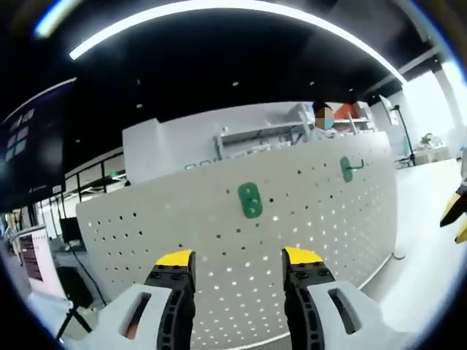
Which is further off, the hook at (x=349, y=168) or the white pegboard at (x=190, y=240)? Probably the hook.
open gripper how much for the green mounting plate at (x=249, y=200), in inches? 1.0 in, roughly.
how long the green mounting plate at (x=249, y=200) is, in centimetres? Somewhere around 4.6 cm.
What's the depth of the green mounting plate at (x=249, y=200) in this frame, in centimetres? I'd say 19.3 cm.
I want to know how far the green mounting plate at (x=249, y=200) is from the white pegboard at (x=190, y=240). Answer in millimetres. 93 mm
